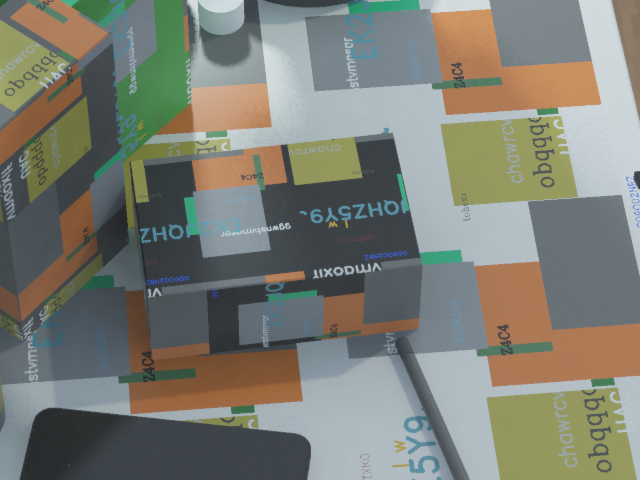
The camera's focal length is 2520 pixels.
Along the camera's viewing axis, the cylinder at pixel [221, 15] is 5.4 feet out.
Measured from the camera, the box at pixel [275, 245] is 4.8 feet away.
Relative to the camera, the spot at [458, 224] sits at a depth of 5.1 feet.
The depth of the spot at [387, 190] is 4.9 feet.
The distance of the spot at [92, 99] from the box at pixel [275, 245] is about 0.5 feet.
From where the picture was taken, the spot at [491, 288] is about 5.0 feet away.
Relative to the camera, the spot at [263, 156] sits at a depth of 4.9 feet.
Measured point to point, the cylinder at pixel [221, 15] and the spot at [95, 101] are 0.8 feet apart.
